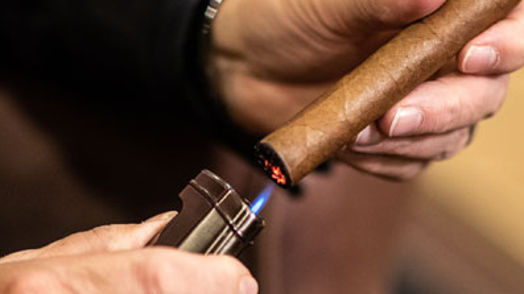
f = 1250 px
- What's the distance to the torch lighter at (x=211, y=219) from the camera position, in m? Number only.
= 0.464
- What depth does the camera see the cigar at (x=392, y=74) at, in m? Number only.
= 0.479
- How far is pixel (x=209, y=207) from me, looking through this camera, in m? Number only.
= 0.464
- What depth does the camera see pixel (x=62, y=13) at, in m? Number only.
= 0.693
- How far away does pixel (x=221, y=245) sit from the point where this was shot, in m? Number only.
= 0.466
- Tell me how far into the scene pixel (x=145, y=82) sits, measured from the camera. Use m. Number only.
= 0.654
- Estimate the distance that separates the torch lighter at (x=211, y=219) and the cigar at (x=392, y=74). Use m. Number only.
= 0.091
